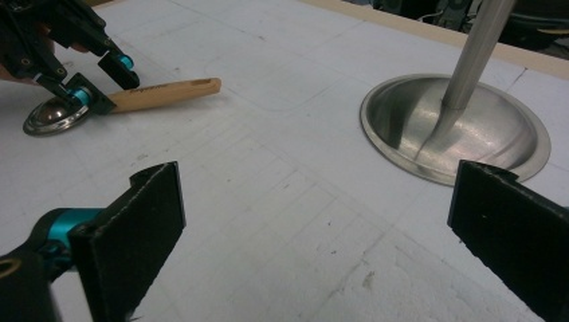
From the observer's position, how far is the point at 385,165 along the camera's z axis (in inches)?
8.78

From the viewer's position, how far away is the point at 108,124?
0.921ft

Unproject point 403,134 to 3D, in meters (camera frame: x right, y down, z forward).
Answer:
(0.098, -0.021, 0.239)

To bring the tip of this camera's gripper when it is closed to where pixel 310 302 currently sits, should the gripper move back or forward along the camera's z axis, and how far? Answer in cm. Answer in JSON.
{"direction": "forward", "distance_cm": 4.8}

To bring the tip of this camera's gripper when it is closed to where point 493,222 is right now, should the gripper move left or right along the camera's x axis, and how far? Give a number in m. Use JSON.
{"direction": "right", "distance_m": 0.046}

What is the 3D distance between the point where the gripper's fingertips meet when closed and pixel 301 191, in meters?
0.10

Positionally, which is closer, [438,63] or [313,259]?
[313,259]

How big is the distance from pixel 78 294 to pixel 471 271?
0.23m

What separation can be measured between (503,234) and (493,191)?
0.43 inches

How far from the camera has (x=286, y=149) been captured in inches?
9.52

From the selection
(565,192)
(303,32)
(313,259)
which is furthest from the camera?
(303,32)

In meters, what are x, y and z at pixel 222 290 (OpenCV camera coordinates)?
(-0.036, 0.075, 0.168)

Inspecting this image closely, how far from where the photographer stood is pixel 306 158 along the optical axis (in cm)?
23.3

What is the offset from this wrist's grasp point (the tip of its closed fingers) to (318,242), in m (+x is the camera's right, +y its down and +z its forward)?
(0.013, 0.045, 0.071)

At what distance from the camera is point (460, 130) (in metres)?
0.23

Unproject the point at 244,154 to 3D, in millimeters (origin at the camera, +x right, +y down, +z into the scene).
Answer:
(-32, -5, 241)

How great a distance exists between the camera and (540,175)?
0.21 m

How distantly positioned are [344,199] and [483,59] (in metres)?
0.14

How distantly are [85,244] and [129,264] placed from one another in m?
0.01

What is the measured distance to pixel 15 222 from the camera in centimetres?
20.9

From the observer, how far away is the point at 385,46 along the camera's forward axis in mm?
352

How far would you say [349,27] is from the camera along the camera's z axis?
1.294ft

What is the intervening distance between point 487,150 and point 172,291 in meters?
0.24

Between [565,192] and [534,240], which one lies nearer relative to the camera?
[534,240]

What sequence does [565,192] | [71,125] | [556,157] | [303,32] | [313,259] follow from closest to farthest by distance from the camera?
[313,259], [565,192], [556,157], [71,125], [303,32]

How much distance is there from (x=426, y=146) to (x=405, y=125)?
0.03m

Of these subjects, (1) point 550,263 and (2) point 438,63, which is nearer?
(1) point 550,263
